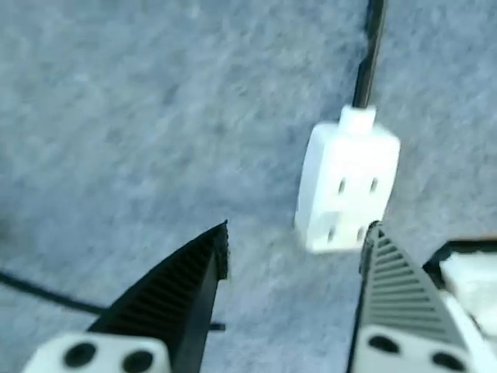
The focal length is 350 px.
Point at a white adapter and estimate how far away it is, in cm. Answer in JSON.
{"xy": [351, 161], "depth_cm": 12.4}
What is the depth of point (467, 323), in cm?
18.4
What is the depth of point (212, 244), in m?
0.12
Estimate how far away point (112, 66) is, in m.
0.11
